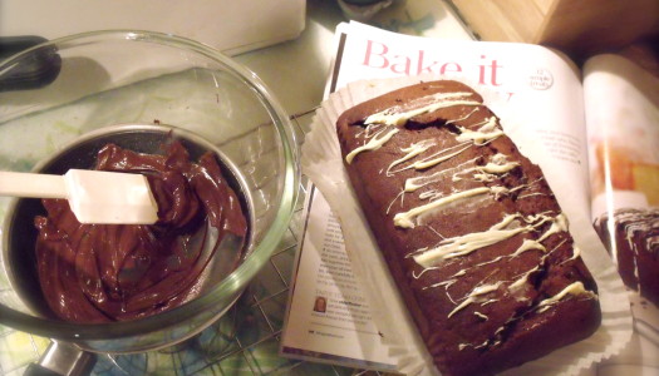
[request] Could you tell me whether the chocolate batter would fit into a gap 10 inches wide? (yes/no)
[reply] Yes
[request] the chocolate batter vs the magazine page at column 488, row 69, which is further away
[reply] The magazine page
